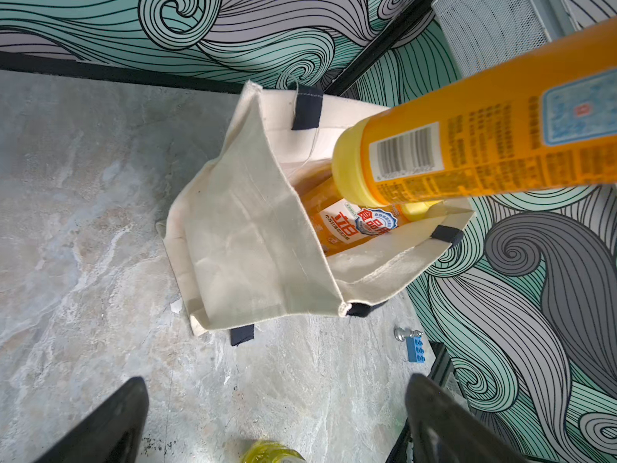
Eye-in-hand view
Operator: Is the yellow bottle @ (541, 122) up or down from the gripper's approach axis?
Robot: up
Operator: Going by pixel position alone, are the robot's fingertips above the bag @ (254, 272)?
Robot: Nope
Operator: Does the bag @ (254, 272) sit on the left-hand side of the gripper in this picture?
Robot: Yep
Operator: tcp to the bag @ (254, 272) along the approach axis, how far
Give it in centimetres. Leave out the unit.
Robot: 12.4
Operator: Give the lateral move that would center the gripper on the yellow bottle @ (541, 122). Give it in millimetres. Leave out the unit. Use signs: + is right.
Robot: 104
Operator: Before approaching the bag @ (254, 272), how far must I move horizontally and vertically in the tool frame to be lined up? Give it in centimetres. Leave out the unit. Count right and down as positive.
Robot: (-1.9, 3.9)
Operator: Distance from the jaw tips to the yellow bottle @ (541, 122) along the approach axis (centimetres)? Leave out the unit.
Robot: 4.7
